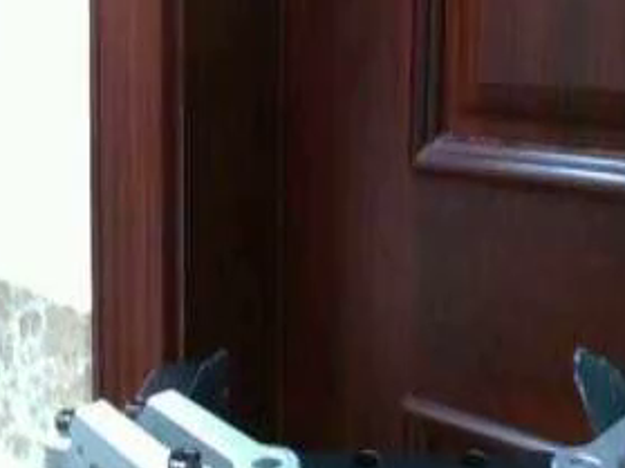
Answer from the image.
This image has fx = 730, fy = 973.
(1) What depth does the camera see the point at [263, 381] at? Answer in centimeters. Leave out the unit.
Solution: 56.4
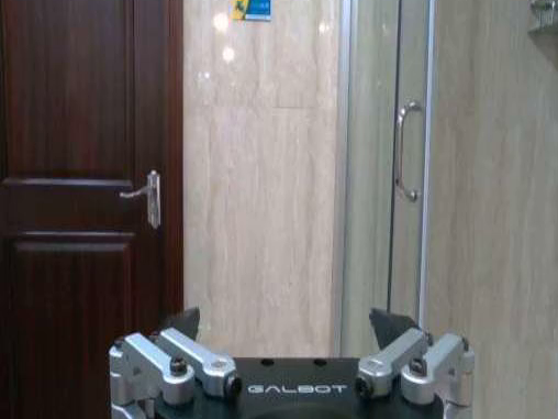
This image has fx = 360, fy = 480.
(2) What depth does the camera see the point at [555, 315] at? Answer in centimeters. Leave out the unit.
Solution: 131.2
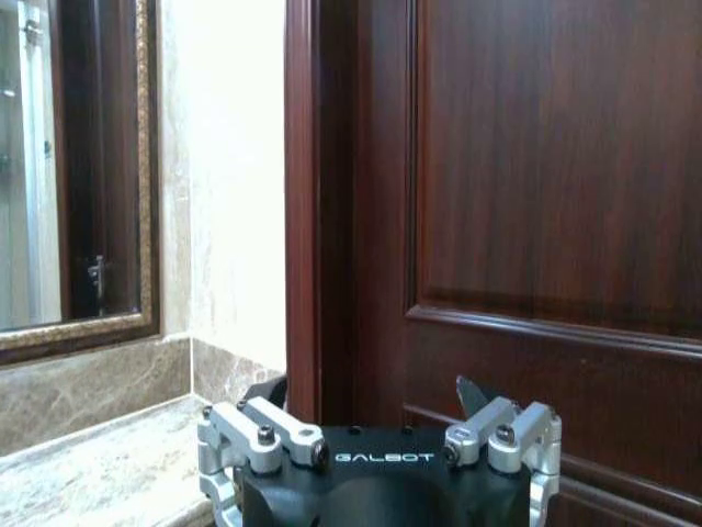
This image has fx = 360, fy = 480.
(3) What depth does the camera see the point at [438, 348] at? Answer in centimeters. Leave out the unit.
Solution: 60.8
